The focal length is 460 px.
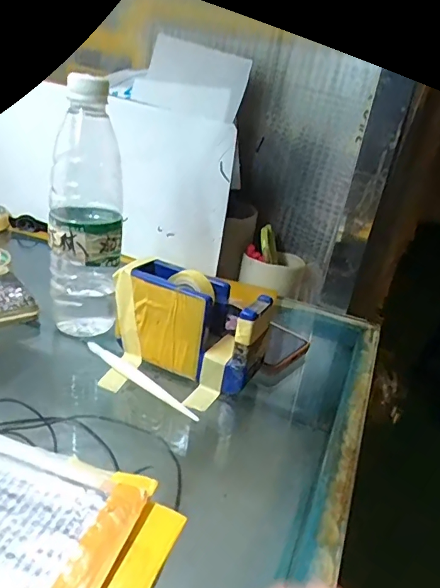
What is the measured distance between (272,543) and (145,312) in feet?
0.954

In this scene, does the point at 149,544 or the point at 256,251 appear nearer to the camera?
the point at 149,544

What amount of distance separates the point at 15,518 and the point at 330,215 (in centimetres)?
51.0

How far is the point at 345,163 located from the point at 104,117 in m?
0.320

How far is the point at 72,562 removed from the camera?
0.235 metres

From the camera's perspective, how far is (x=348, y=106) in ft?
1.868

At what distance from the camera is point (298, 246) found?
67.2 cm

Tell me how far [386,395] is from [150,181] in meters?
0.384

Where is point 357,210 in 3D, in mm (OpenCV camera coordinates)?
(163, -99, 553)

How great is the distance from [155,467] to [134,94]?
0.495 m

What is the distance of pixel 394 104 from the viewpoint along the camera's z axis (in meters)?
0.478

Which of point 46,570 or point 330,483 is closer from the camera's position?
point 46,570

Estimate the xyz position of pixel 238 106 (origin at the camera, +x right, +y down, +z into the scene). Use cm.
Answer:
(2.3, -23.7, 59.0)

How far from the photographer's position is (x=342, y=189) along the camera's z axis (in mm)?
596

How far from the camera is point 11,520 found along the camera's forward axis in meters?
0.253

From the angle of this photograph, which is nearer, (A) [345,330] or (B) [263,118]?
(A) [345,330]

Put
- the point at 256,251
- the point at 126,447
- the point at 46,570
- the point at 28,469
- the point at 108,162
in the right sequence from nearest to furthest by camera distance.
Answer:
1. the point at 46,570
2. the point at 28,469
3. the point at 108,162
4. the point at 126,447
5. the point at 256,251

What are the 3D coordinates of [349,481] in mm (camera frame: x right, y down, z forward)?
(91, 133, 325)

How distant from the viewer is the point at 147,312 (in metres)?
0.400

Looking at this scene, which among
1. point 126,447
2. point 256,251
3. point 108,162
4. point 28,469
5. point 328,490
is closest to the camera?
point 28,469

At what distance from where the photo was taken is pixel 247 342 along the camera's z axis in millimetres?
360

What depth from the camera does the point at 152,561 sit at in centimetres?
24.3

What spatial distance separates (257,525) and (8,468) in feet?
1.006
